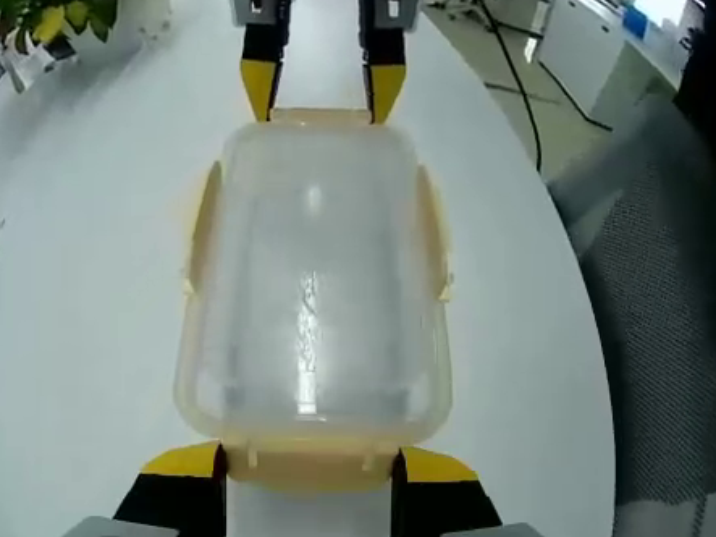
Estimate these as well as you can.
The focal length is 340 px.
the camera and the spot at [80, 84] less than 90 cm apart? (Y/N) Y
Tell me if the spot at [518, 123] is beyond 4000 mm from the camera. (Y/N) N
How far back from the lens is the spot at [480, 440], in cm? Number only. 19.4
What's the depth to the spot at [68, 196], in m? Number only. 0.256
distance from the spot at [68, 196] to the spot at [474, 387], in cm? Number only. 41.0
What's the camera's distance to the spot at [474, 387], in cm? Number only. 21.0
